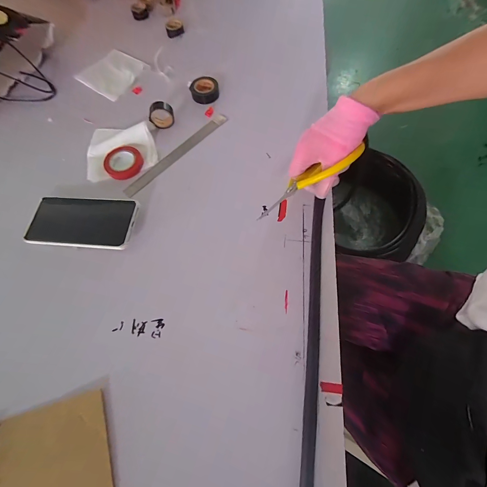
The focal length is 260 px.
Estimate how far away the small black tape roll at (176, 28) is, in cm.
56.3
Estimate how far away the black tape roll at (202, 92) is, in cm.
48.2
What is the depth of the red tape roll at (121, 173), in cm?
42.5
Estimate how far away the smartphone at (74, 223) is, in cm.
37.8
